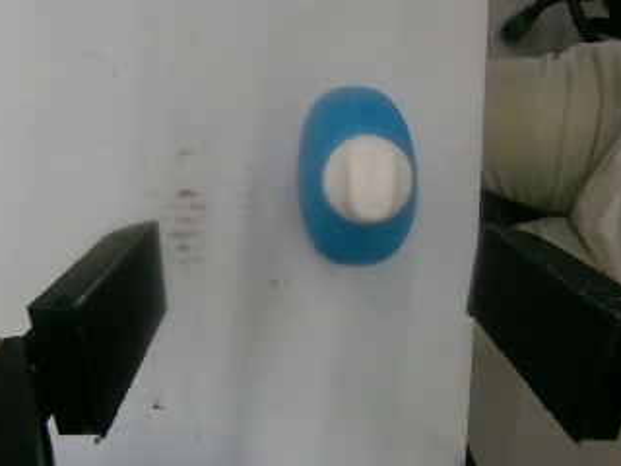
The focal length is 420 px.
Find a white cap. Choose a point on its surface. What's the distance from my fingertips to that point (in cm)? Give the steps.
Where the fingertips would meet: pixel (311, 261), depth ≈ 11.4 cm
White cap: pixel (367, 169), depth ≈ 15.0 cm
Forward = object depth - fingertip depth = 15.0 - 11.4 = 3.6 cm
Right of the fingertips ≈ 2.3 cm
Down from the fingertips ≈ -3.0 cm
Straight-line distance = sqrt(forward^2 + right^2 + down^2) = sqrt(3.6^2 + 2.3^2 + (-3.0)^2) = 5.2 cm
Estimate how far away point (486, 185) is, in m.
0.52
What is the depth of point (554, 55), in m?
0.47
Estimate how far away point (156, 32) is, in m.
0.35
